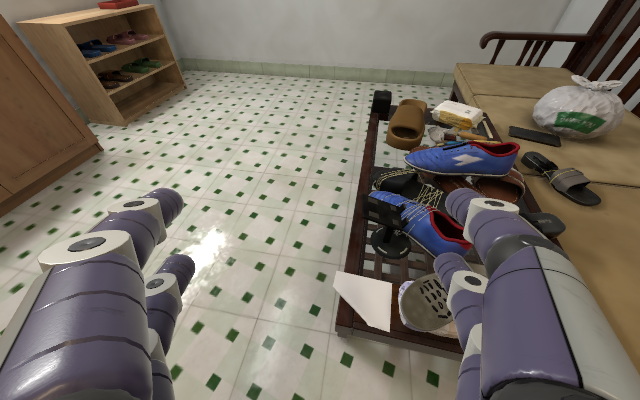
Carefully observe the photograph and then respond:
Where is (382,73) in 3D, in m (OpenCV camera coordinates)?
(0.586, -1.185, 2.228)

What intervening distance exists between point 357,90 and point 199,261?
1921 mm

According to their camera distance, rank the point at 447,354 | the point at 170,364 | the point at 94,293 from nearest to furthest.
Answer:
the point at 94,293 → the point at 447,354 → the point at 170,364

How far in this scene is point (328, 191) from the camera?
1.244 metres

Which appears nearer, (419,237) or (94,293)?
(94,293)

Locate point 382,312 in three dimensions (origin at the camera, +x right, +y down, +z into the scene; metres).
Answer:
(0.110, 0.199, 0.420)

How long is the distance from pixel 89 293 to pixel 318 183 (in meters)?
1.226

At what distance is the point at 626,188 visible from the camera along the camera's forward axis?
2.266 ft

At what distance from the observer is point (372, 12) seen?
1937 millimetres

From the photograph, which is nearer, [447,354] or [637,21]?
[447,354]

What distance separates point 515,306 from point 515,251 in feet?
0.135

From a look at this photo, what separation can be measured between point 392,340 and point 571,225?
1.879 feet

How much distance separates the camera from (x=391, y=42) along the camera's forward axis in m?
2.051

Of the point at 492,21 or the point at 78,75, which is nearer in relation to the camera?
the point at 78,75

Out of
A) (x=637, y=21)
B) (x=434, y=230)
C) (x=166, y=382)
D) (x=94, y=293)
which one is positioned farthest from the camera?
(x=637, y=21)

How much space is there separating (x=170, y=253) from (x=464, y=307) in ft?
3.674

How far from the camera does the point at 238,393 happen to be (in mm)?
673

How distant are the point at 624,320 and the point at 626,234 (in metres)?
0.264

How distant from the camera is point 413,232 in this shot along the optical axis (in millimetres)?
499

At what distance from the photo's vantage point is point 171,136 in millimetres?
1652

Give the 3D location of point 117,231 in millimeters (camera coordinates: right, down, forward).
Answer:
(-93, 14, 109)

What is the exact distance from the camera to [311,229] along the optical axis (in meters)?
1.073

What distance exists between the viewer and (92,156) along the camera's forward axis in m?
1.494
